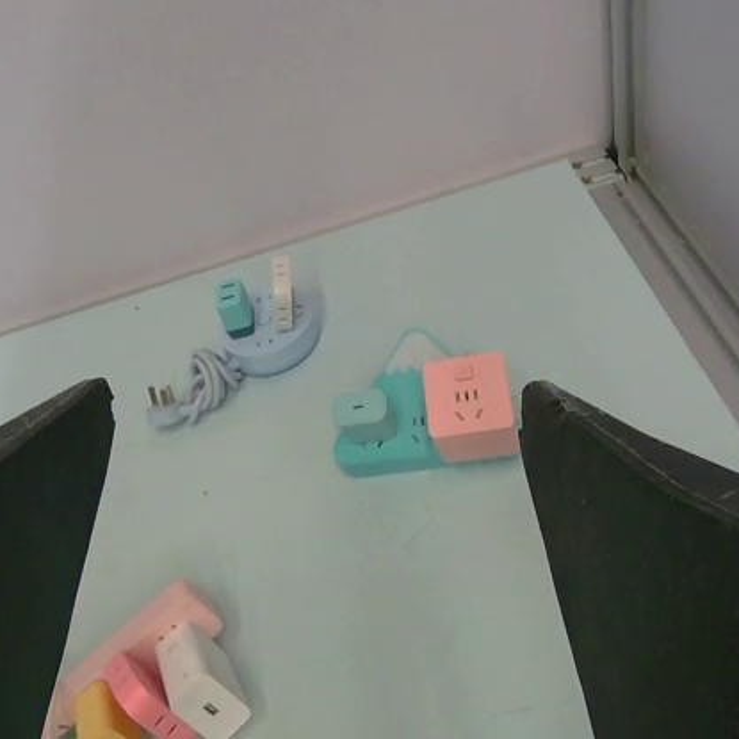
From the tips of the fingers, how far is it to the pink power strip seen at x=178, y=604? I need it in inches.
15.7
